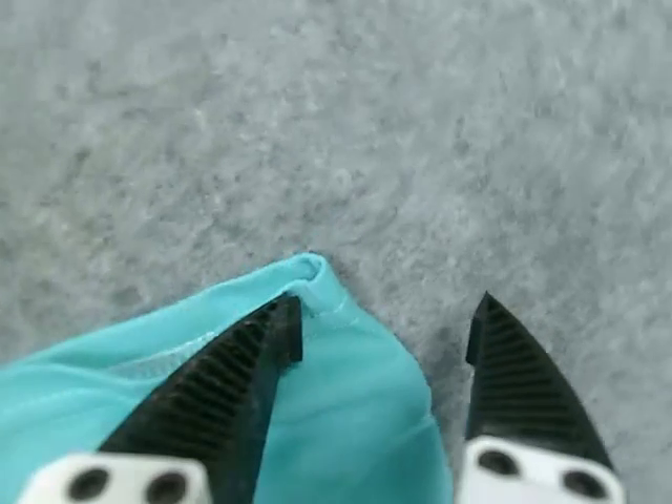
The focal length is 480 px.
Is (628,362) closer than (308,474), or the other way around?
(308,474)

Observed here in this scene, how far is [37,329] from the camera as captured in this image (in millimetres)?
115

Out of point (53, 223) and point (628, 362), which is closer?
point (53, 223)

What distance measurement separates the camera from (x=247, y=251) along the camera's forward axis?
0.392ft

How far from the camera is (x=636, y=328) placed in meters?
0.145

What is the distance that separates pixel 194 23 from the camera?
107 millimetres

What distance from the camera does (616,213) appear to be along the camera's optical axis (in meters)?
0.136

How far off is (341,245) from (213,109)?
0.045 m

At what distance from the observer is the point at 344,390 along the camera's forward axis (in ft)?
0.412

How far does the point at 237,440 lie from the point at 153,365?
0.128 feet

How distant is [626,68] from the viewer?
0.127m

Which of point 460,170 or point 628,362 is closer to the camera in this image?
point 460,170

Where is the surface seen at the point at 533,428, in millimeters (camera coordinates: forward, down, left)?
(83, 32, -35)

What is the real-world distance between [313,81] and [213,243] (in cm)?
4.6

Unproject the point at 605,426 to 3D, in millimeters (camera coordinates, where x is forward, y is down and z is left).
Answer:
(151, 57, -87)

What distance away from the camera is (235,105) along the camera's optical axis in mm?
112

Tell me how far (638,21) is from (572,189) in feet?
0.152

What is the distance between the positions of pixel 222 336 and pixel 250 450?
2.5 cm

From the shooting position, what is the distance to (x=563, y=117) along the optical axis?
0.126 meters

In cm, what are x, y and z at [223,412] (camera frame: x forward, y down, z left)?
(9.0, 3.1, 2.0)

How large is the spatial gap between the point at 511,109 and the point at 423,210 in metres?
0.034
